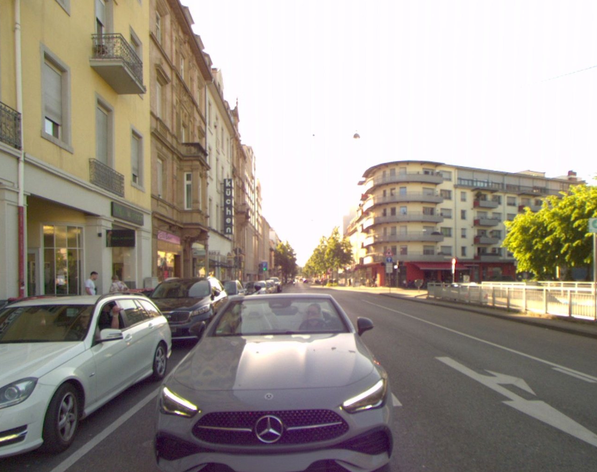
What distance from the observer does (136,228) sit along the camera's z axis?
57.7 ft

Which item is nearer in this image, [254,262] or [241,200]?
[241,200]

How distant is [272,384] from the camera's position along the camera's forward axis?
3123 millimetres

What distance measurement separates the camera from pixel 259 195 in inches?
2825

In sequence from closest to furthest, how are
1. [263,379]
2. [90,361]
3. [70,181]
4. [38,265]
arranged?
[263,379], [90,361], [70,181], [38,265]

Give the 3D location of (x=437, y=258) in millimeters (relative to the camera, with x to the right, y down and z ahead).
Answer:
(20123, 3469, 60814)

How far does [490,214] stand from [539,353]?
6402cm

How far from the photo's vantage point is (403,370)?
7346 mm

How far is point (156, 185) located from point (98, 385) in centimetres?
1674

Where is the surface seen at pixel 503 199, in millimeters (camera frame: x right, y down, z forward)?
(33133, -5707, 69181)

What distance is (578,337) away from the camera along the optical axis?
11.4 metres

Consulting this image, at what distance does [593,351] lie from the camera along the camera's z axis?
938 cm

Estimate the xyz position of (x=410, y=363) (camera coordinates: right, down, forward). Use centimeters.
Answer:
(214, 244, 783)

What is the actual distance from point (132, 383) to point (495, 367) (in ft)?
20.2

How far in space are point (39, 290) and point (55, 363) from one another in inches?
426

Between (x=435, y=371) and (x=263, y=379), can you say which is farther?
(x=435, y=371)

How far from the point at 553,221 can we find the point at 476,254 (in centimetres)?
3613

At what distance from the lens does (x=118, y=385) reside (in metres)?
5.08

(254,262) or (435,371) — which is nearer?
(435,371)

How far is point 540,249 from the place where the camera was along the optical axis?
31.5 metres

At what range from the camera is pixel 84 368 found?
4403mm

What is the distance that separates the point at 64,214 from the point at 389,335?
35.6 ft

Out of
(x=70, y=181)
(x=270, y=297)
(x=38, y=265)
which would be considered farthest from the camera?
(x=270, y=297)
